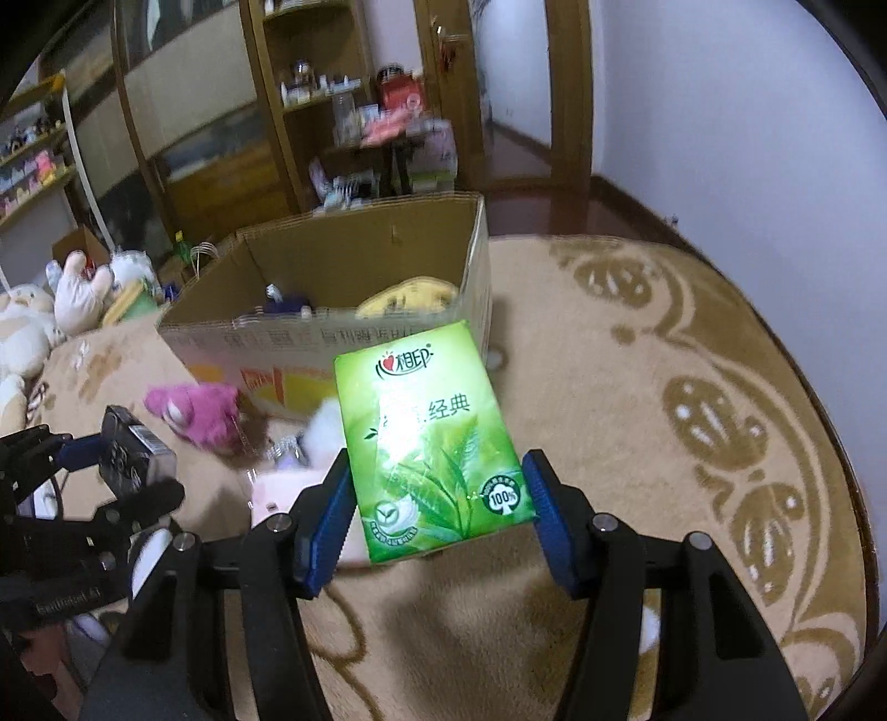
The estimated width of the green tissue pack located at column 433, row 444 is 0.05 m.
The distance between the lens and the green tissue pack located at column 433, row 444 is 0.10 m.
